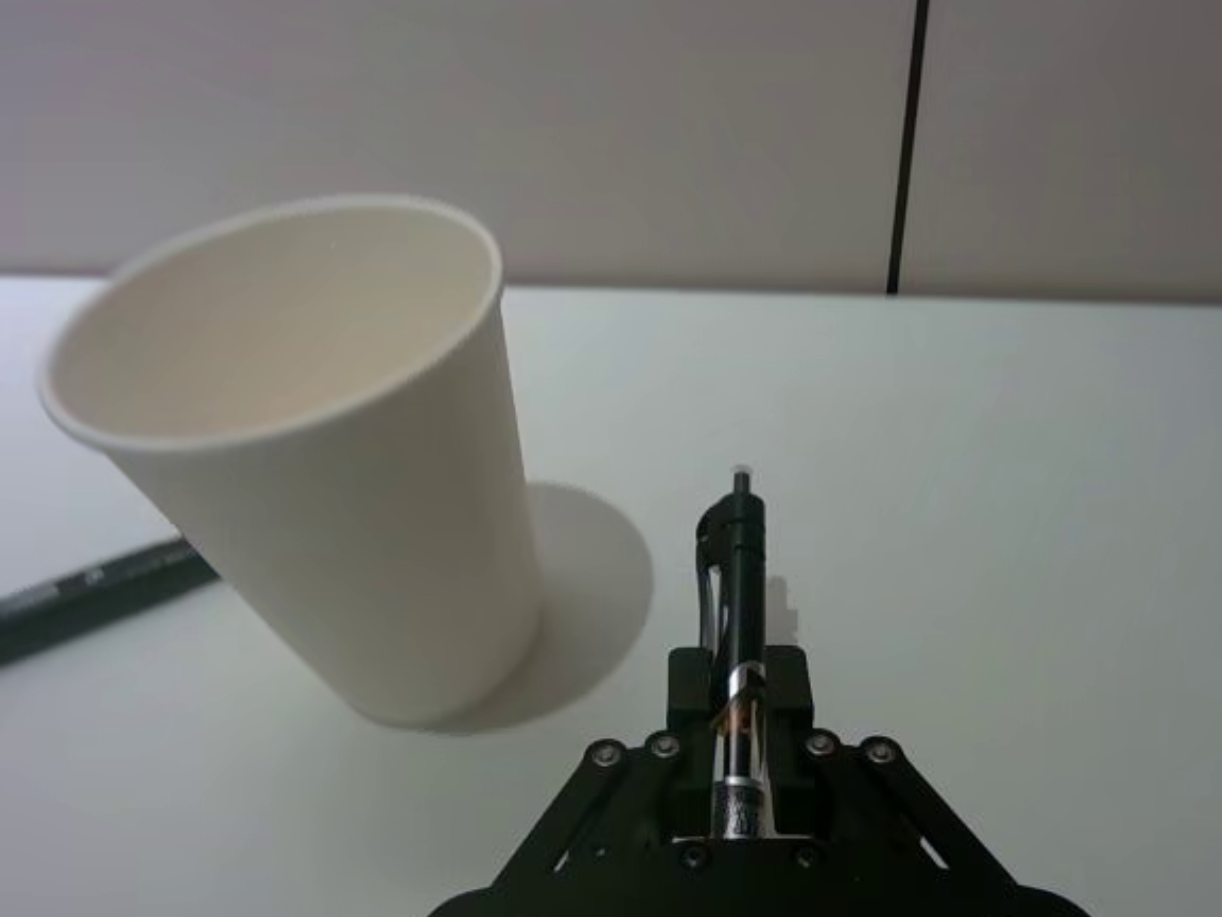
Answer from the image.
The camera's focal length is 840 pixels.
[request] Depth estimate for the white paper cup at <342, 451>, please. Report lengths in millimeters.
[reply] Around 146 mm
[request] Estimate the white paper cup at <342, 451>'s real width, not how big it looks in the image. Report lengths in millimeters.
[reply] Around 83 mm
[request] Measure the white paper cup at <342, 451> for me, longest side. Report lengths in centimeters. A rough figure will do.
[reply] Around 12 cm
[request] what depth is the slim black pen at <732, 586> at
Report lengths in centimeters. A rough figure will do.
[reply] Around 17 cm
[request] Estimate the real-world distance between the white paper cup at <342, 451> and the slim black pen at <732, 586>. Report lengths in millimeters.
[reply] Around 80 mm
